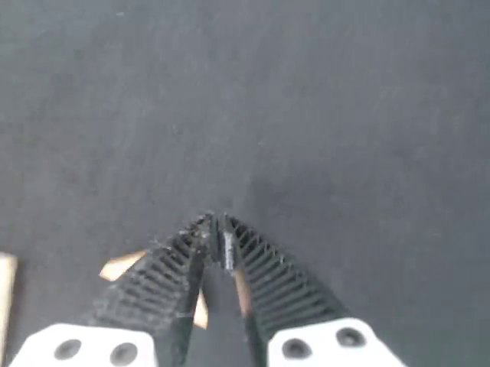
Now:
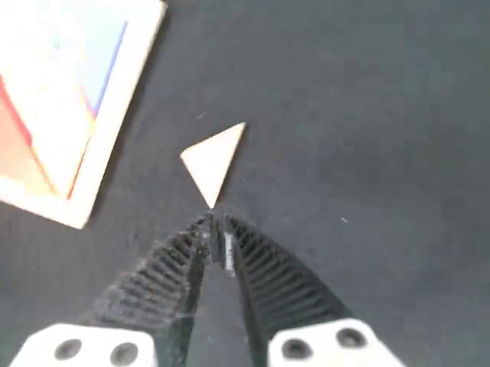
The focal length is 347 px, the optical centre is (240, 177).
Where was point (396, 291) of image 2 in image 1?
out of view
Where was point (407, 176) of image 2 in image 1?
hidden
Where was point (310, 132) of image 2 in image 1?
[233, 333]
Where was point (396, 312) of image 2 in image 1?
out of view
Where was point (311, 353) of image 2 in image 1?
on the gripper
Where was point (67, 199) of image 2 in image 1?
out of view
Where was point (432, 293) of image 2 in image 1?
out of view
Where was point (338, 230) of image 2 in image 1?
out of view
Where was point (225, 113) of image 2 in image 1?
hidden
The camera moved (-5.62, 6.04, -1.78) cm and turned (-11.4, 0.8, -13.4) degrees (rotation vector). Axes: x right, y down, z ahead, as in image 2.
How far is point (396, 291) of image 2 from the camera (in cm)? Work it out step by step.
Match in image 1: out of view, so can't triangulate
Depth: about 23.1 cm
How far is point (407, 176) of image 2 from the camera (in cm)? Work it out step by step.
Match in image 1: hidden, so can't triangulate
Depth: about 20.1 cm
